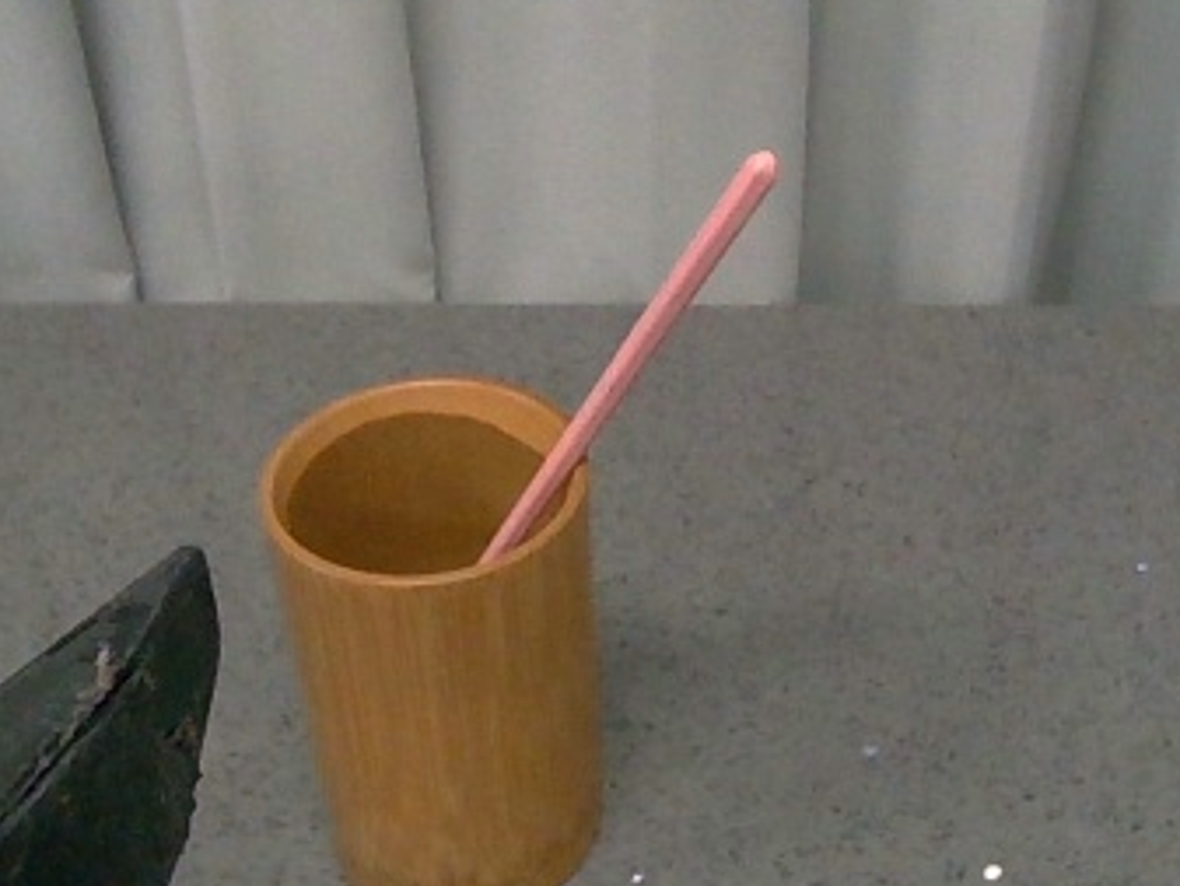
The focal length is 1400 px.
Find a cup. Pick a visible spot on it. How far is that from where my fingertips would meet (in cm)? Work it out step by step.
Where the fingertips would meet: at (755, 586), depth ≈ 10.0 cm
Cup: at (446, 667), depth ≈ 32.7 cm
Ahead = object depth − fingertip depth = 32.7 − 10.0 = 22.7 cm
Right of the fingertips ≈ -5.5 cm
Down from the fingertips ≈ 7.0 cm
Total distance = √(ahead² + right² + down²) = √(22.7² + (-5.5)² + 7.0²) = 24.4 cm
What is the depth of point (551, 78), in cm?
60.2
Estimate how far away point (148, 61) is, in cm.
60.4
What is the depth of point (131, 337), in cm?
62.4
